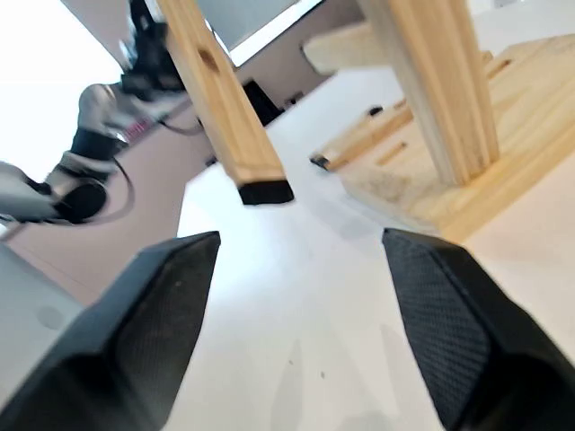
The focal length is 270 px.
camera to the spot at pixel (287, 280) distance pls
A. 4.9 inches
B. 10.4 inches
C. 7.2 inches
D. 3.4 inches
B
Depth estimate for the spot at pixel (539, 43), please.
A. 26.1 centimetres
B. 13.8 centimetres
A
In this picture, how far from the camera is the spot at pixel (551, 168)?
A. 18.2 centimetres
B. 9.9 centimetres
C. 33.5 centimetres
A
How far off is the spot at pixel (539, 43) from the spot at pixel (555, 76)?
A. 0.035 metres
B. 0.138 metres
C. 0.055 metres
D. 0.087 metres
D
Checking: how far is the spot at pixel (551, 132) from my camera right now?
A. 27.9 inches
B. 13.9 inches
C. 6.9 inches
C
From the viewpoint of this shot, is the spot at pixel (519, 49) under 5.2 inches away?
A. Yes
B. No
B
